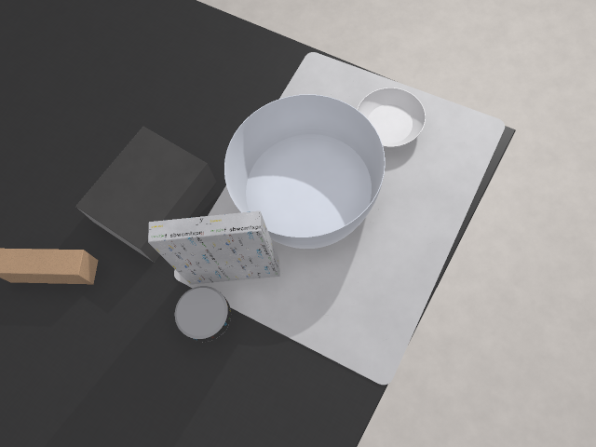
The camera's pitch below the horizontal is 67°.
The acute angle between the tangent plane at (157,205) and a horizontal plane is 0°.
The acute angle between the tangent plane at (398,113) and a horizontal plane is 0°.
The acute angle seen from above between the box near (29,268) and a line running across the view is 3°.
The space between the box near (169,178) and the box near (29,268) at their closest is 0.050 m.
